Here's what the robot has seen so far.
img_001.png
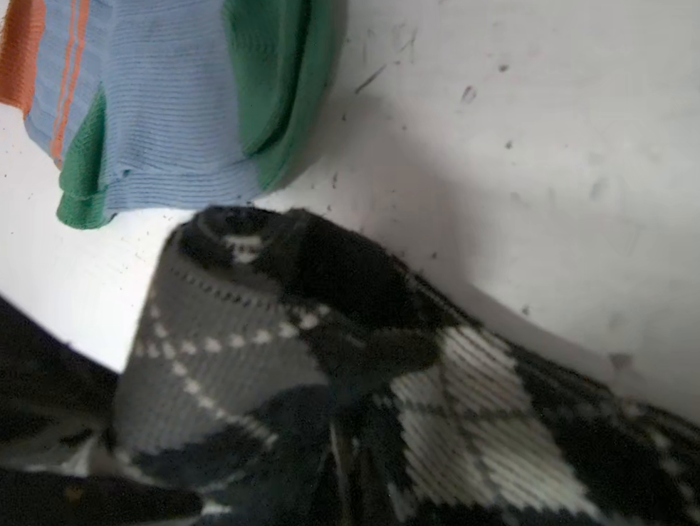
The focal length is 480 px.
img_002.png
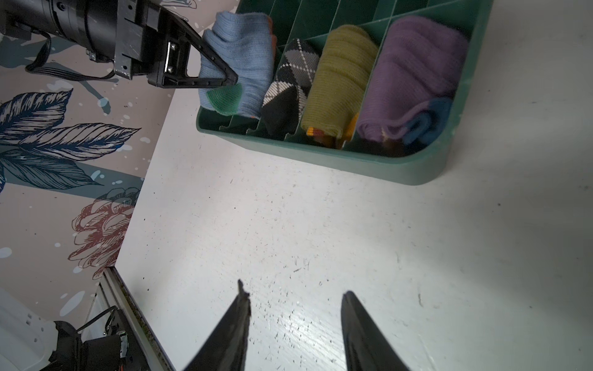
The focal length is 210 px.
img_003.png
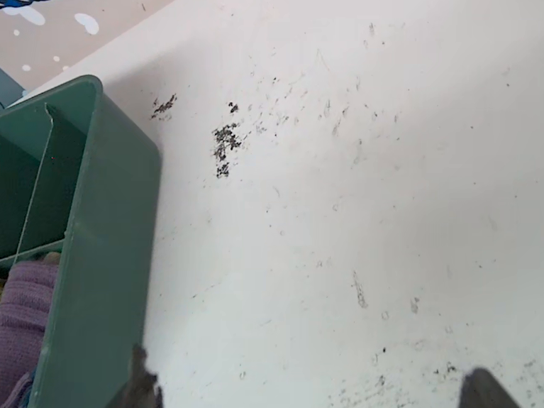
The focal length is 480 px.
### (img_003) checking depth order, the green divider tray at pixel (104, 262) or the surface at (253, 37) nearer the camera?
The green divider tray at pixel (104, 262).

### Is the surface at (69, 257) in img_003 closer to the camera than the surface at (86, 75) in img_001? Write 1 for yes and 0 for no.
0

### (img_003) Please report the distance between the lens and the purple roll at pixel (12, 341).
Roughly 29.7 cm.

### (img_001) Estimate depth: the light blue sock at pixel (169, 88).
Roughly 18.4 cm.

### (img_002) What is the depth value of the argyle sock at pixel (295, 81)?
Roughly 20.6 cm.

